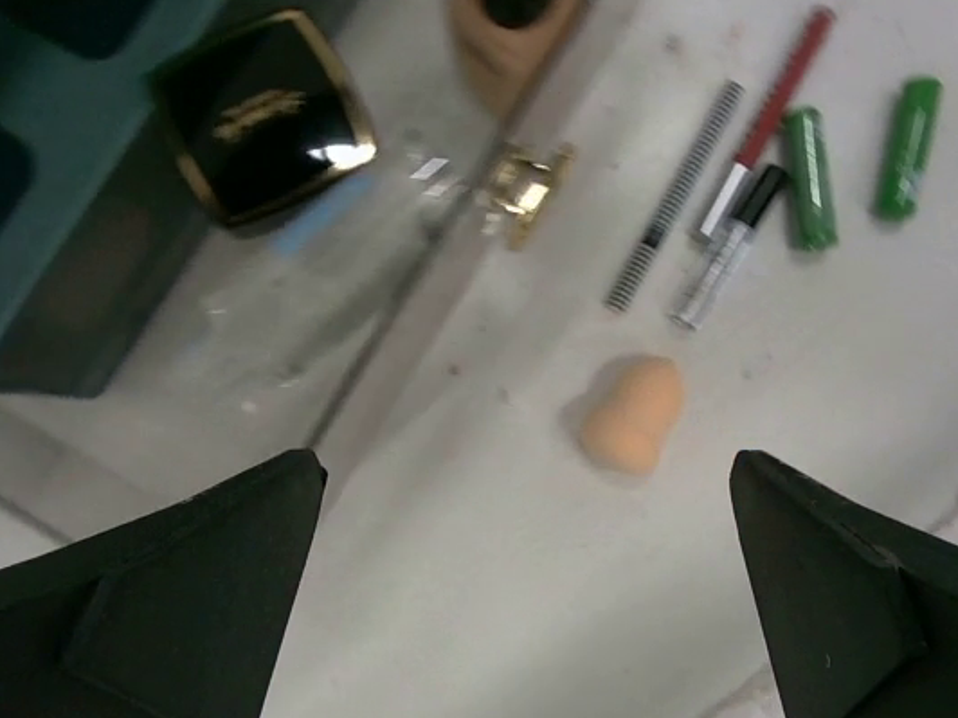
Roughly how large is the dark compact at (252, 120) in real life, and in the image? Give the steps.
Physical size ≈ 6.5 cm
Edge pixels: (179, 158), (346, 74)
Size in pixels = √((346 − 179)² + (158 − 74)²) = 187 px
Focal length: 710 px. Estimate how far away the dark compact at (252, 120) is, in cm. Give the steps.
Depth = focal length × physical size ÷ size in pixels = 710 × 6.5 ÷ 187 = 24.7 cm
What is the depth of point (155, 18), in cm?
26.4
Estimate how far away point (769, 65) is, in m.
0.36
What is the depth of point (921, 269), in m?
0.35
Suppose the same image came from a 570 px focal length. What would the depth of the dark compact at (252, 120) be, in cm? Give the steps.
Depth = focal length × physical size ÷ size in pixels = 570 × 6.5 ÷ 187 = 19.8 cm
